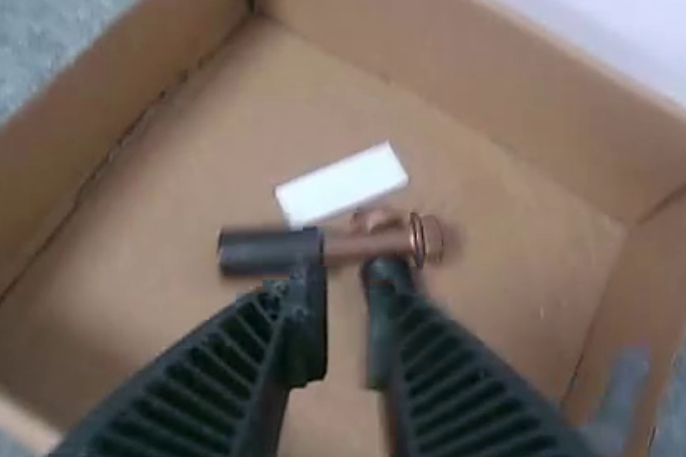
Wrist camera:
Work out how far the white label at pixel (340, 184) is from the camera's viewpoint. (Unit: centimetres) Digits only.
28.5
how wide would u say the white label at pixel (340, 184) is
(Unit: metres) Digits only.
0.020
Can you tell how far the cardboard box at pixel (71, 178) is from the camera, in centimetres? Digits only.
25.1
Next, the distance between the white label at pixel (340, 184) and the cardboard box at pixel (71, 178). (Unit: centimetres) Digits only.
9.4
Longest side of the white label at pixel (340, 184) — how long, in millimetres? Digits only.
51
